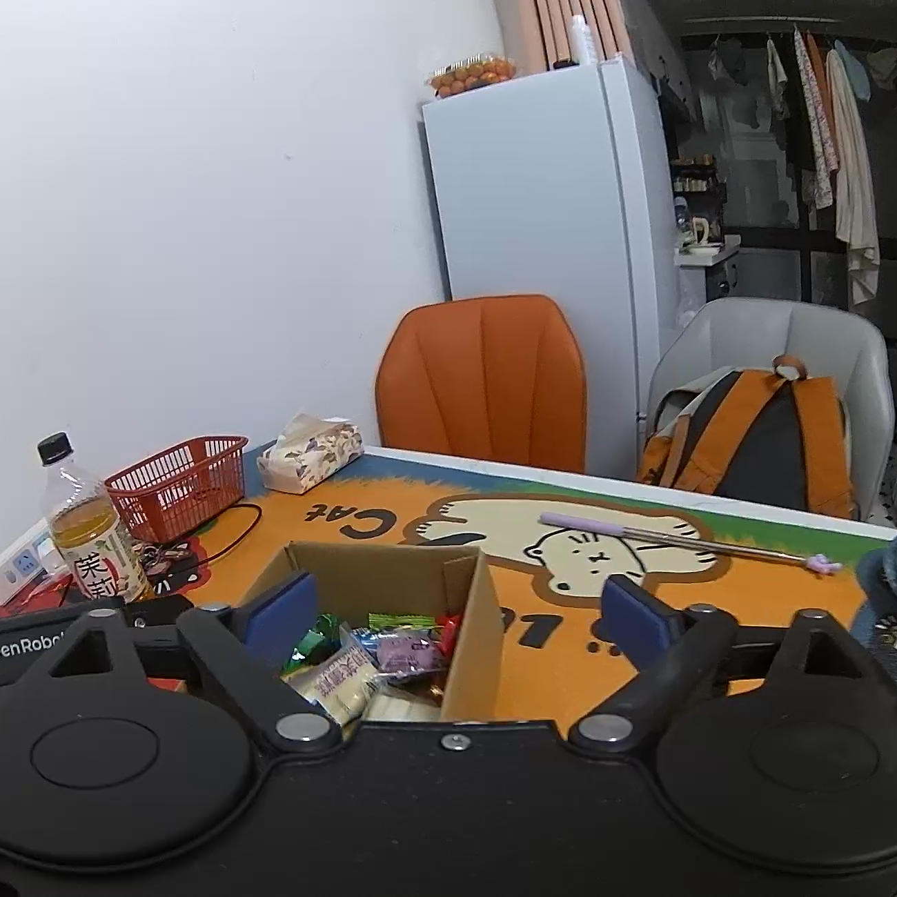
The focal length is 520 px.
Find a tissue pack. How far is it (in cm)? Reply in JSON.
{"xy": [310, 456], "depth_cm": 68.9}
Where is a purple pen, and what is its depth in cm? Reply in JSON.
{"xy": [683, 542], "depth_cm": 45.4}
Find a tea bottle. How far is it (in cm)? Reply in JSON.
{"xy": [93, 539], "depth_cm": 34.0}
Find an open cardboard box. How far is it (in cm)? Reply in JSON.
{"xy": [476, 622], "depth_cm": 28.3}
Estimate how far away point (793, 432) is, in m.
0.65
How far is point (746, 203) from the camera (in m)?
2.46
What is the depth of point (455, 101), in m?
1.03
